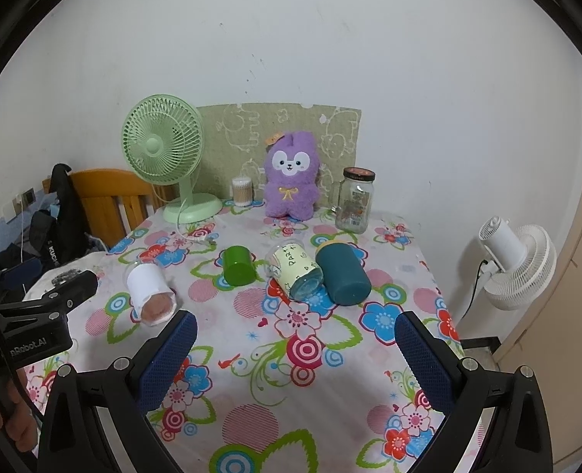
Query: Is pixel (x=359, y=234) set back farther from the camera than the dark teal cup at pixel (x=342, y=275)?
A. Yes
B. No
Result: A
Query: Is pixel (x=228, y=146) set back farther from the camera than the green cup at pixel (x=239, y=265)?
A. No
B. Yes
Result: B
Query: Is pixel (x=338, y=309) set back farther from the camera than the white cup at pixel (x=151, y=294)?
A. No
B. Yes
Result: B
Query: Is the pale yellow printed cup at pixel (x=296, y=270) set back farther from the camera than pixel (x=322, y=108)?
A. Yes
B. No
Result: B
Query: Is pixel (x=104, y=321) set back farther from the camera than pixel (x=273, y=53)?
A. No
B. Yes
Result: A
